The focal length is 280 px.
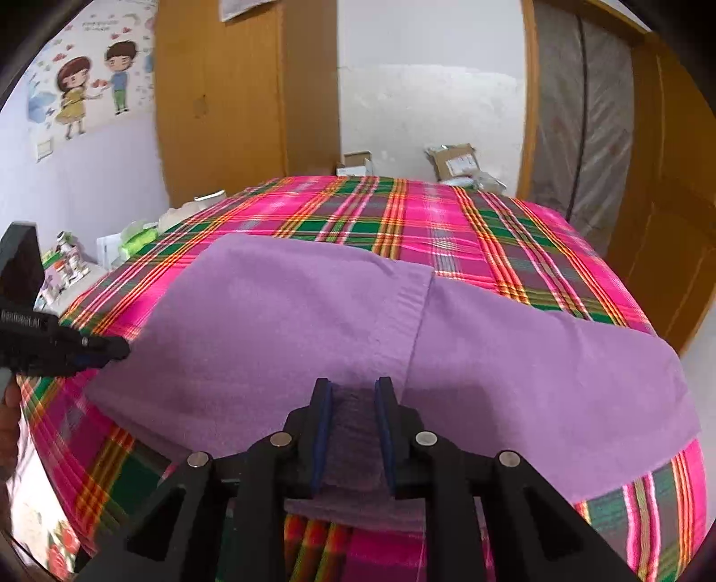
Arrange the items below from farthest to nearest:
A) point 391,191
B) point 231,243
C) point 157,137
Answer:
point 157,137
point 391,191
point 231,243

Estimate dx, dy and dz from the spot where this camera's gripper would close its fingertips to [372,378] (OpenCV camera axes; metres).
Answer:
(0.007, -0.005, 0.007)

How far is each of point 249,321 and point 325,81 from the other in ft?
4.42

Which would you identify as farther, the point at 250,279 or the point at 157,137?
the point at 157,137

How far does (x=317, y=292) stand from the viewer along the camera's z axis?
0.583 feet

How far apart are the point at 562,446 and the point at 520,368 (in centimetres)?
5.7

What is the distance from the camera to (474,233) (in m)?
0.34

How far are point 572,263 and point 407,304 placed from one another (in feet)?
0.97

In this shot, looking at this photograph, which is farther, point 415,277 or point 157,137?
point 157,137

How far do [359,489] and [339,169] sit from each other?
1.47 meters

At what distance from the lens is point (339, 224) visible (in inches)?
14.07

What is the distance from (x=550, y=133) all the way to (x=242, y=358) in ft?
6.07

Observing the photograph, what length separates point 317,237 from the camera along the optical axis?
0.33 m

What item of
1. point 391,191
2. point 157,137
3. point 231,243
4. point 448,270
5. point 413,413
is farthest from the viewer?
point 157,137

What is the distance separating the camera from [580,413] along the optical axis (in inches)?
4.67

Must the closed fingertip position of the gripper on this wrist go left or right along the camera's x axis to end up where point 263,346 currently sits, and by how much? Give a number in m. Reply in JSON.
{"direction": "left", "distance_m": 0.054}

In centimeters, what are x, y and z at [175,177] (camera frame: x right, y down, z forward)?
(-93.1, -70.9, 106.1)

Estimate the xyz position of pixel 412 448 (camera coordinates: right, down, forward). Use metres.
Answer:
(0.017, 0.040, 0.075)

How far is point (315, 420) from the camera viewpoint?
0.09 m

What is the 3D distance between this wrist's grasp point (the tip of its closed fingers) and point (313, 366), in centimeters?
2.8

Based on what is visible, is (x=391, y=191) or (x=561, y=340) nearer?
(x=561, y=340)

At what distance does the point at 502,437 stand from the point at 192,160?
56.45 inches

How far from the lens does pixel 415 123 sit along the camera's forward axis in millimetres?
1113

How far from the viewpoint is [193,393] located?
13.3 centimetres

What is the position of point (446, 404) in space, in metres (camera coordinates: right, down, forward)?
(0.047, 0.047, 0.132)

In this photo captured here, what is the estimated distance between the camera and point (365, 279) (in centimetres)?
18.6

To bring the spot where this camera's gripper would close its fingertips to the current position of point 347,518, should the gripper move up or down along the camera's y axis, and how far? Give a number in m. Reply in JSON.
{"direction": "down", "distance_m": 0.054}
